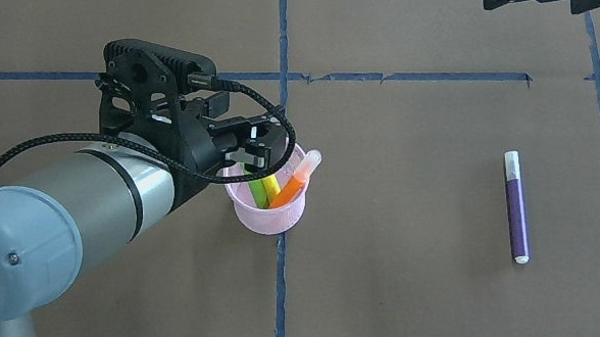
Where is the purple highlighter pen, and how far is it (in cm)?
(518, 215), 82.8 cm
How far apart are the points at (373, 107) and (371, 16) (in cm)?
13.0
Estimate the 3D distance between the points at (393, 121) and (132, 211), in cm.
46.2
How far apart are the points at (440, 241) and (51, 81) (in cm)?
51.5
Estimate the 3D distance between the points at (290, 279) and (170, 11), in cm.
38.5
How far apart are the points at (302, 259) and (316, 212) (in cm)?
5.7
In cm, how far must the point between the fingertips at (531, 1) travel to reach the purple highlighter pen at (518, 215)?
27.6
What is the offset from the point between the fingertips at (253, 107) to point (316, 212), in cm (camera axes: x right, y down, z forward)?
6.5, 11.2, 13.5
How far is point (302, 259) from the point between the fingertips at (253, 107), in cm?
21.0
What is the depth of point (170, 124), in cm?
52.3
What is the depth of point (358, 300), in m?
0.796
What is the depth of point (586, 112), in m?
0.890
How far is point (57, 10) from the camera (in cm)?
93.2
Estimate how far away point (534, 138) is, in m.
0.871
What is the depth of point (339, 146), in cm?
86.3
